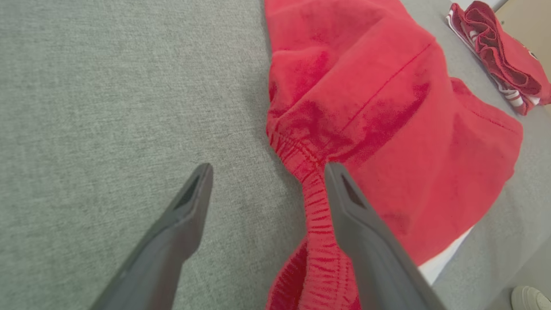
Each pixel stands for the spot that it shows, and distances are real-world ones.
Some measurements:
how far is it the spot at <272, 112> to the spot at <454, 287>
6.8 in
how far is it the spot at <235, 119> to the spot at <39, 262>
4.5 in
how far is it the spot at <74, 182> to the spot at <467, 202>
9.7 in
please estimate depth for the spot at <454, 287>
7.4 in
